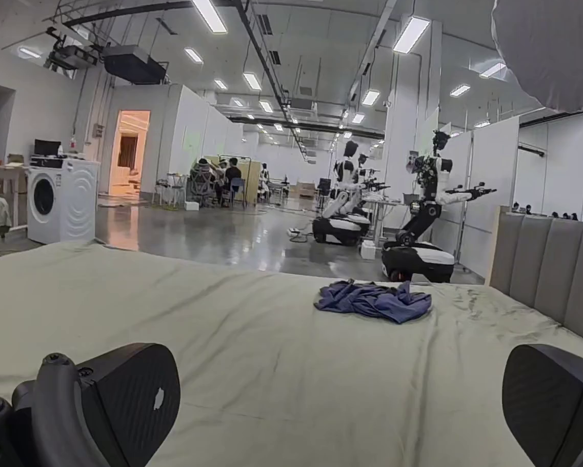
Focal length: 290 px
How far away does the surface at x=482, y=207 sit from the point where this was shot? Tell me briefly. -> Somewhere near 9.1 feet.
How far away does the surface at x=516, y=152 sit from the point where this was shot? Tell me briefly. -> Somewhere near 7.0 feet.
How far away does the surface at x=153, y=230 sit from the point where this was shot? Tell me briefly. -> Somewhere near 13.5 feet.
How far away does the surface at x=199, y=229 sit from the point where this was shot? Tell me briefly. -> Somewhere near 14.9 feet.
